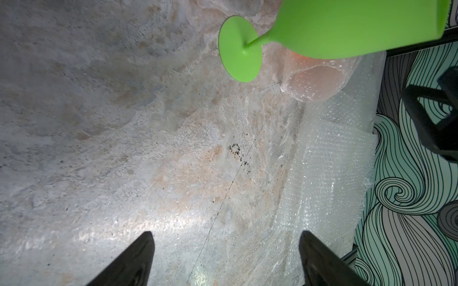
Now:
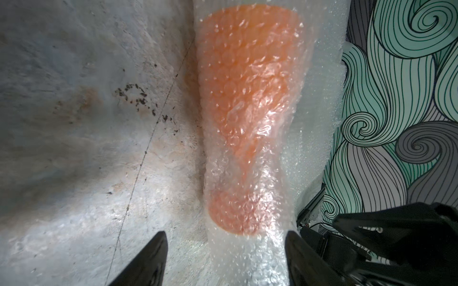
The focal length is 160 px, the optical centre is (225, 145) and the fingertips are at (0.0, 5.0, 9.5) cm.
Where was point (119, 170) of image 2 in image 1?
[219, 189]
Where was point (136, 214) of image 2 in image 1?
[220, 219]
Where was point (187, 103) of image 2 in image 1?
[257, 155]
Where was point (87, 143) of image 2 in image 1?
[212, 171]
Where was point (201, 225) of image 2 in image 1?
[249, 242]
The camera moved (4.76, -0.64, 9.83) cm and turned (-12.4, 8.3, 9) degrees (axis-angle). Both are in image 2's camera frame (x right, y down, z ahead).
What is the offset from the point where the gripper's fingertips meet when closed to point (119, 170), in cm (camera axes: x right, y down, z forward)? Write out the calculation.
In image 1: (219, 189)
Lens distortion: small
Without the rotation = (219, 189) rotated by (12.4, -8.3, -9) degrees = (200, 156)
Disparity in x = 200 - 119 = 81 px
Pixels from centre = 200 - 225 = -25 px
Depth = (focal length * move right - pixels from centre * move ahead) / disparity = (160 * 4.76 - (-25) * 9.83) / 81 = (761.6 - (-245.75)) / 81 = 1007.35 / 81 = 12.4 cm
Right of the camera: about -8.2 cm
Down from the camera: about 1.8 cm
From the fingertips = (right, down, depth) - fingertips = (-8.2, 1.8, 12.4) - (0.0, 5.0, 9.5) = (-8.2, -3.2, 2.9) cm
Would closing now pinch that exact spot? no
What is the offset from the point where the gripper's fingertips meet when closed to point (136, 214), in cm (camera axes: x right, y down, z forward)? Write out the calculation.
In image 1: (220, 219)
Lens distortion: small
Without the rotation = (220, 219) rotated by (12.4, -8.3, -9) degrees = (206, 182)
Disparity in x = 206 - 136 = 70 px
Pixels from centre = 206 - 225 = -19 px
Depth = (focal length * move right - pixels from centre * move ahead) / disparity = (160 * 4.76 - (-19) * 9.83) / 70 = (761.6 - (-186.77)) / 70 = 948.37 / 70 = 13.5 cm
Right of the camera: about -7.5 cm
Down from the camera: about 5.5 cm
From the fingertips = (right, down, depth) - fingertips = (-7.5, 5.5, 13.5) - (0.0, 5.0, 9.5) = (-7.5, 0.5, 4.0) cm
Would closing now pinch that exact spot? no
